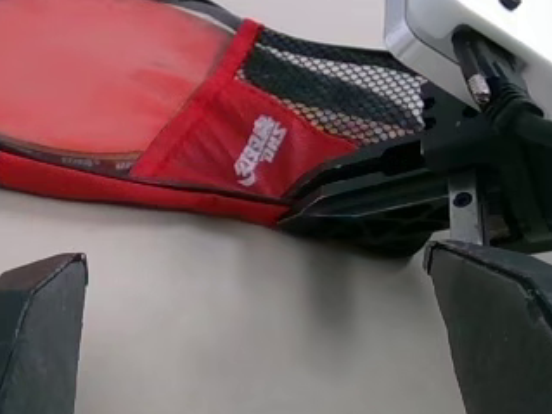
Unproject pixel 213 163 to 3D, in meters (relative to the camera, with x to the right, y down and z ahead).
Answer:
(-0.027, -0.018, 0.283)

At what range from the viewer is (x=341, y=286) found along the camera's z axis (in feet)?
0.847

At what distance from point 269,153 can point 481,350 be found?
20.5 cm

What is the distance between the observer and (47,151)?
26.1 centimetres

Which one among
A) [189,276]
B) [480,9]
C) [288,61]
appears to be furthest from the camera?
[288,61]

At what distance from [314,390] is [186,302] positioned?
5.2 cm

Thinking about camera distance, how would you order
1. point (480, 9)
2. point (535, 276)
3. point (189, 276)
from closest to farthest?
1. point (535, 276)
2. point (480, 9)
3. point (189, 276)

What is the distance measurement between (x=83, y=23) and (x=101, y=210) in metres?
0.139

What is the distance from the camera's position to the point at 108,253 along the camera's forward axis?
24.3 cm

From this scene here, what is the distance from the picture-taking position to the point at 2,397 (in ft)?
0.207

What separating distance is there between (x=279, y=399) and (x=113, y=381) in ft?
0.171

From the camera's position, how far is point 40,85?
0.984ft

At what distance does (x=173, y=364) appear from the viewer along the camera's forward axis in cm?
21.6

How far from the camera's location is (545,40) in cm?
18.6

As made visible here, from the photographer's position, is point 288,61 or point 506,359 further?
point 288,61

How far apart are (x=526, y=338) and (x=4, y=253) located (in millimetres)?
194

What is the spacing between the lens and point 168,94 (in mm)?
316

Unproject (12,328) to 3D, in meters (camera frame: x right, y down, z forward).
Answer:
(-0.028, 0.013, 0.071)

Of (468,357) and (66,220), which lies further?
(66,220)

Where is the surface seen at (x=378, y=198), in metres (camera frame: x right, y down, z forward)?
(0.035, -0.003, 0.245)

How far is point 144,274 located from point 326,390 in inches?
2.91

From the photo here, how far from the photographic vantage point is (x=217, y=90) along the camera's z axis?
31.3cm
